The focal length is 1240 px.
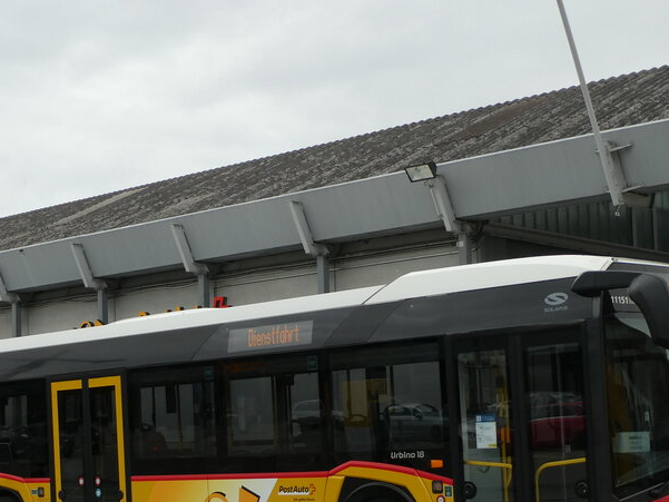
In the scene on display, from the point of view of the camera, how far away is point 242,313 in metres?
14.7

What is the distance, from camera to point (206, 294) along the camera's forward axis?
73.4 ft

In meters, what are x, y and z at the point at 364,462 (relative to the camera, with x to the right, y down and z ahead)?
(0.32, 2.23, 13.07)

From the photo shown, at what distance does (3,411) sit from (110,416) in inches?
89.0

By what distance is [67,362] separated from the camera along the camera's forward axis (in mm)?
16191

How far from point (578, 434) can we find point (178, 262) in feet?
39.2

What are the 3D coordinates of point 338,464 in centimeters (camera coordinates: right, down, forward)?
(5, 229, 1327)

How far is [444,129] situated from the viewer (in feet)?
87.4

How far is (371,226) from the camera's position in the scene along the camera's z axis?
64.7ft

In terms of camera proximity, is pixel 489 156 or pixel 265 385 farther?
pixel 489 156

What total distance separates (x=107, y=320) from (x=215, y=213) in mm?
4131

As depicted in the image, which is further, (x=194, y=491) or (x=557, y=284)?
(x=194, y=491)

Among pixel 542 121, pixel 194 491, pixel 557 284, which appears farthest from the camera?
pixel 542 121

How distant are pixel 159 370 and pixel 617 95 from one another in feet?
38.1

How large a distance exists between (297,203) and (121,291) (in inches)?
218

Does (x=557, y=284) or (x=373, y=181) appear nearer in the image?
(x=557, y=284)

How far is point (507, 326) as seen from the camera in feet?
40.4

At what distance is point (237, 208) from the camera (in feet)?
69.9

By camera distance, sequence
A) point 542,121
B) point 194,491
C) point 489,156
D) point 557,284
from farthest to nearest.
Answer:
1. point 542,121
2. point 489,156
3. point 194,491
4. point 557,284

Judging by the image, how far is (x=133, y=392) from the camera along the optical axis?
15351 mm

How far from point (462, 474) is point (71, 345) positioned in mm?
6232

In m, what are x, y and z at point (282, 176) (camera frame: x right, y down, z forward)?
(-1.14, -1.61, 27.16)

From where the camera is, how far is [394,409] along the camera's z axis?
13.0 m
